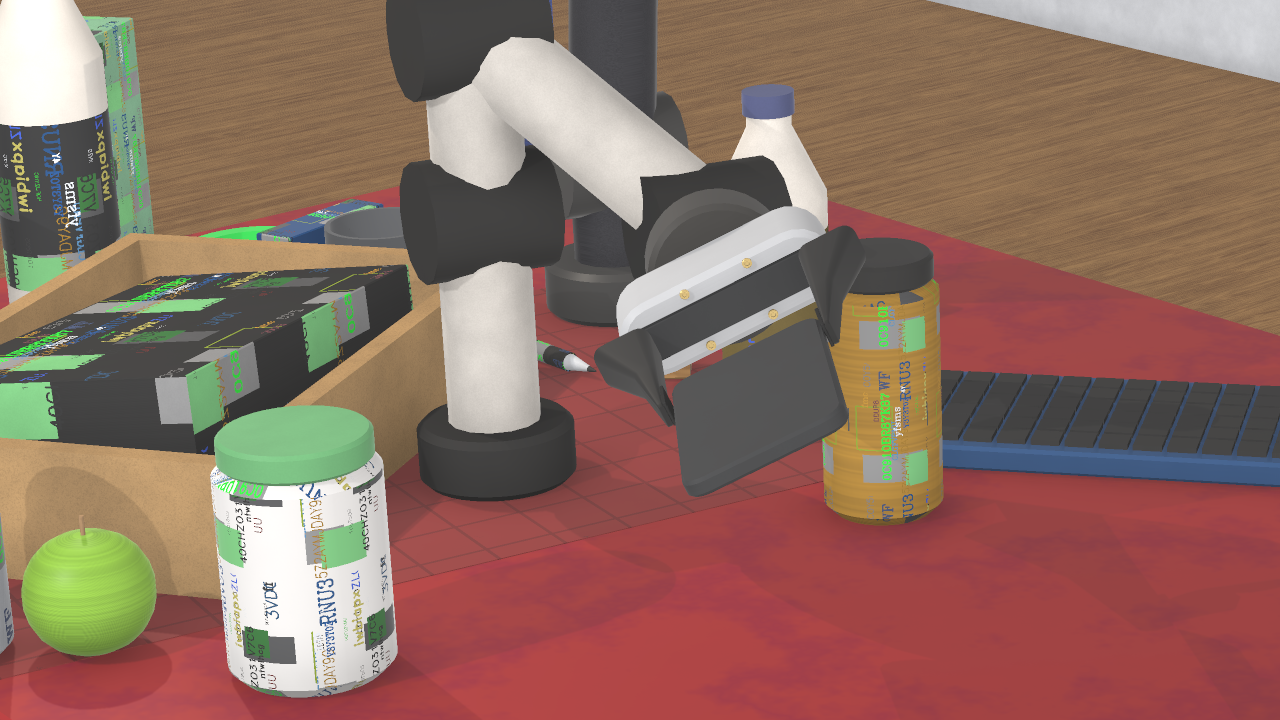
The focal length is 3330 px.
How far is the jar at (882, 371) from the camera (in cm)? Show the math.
Physical size ≈ 15.3 cm
Edge pixels: (882, 238), (882, 524)
Size in the image = 524 - 238 = 286 px
Depth = focal length * physical size / size in the image = 3330 * 15.3 / 286 = 178.1 cm
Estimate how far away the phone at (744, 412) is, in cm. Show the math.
Physical size ≈ 7.6 cm
Edge pixels: (678, 445), (835, 368)
Size in the image = sqrt((835 - 678)^2 + (445 - 368)^2) = 175 px
Depth = focal length * physical size / size in the image = 3330 * 7.6 / 175 = 144.6 cm
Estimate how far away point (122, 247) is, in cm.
209.9
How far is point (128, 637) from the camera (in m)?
1.66
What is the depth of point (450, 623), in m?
1.69
